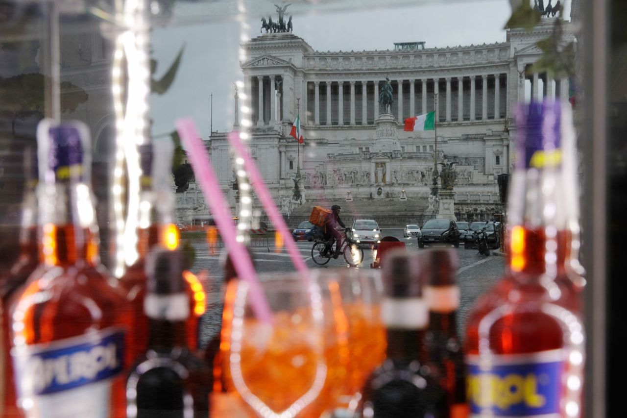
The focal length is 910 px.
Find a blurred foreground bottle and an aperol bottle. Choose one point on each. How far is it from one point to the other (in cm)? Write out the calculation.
Blurred foreground bottle: pixel (69, 295), depth ~ 68.1 cm
Aperol bottle: pixel (156, 237), depth ~ 79.0 cm
Difference in the image plane ~ 6.1 cm
Depth difference = 79.0 - 68.1 = 10.9 cm
Total distance = sqrt(difference in the image plane**2 + depth difference**2) = sqrt(6.1**2 + 10.9**2) = 12.5 cm
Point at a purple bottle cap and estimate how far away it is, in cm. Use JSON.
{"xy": [538, 135], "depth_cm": 62.7}
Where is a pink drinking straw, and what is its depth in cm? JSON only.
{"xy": [221, 214], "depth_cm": 69.3}
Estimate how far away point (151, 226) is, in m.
0.793
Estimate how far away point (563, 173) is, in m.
0.628
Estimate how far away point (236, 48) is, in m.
0.846
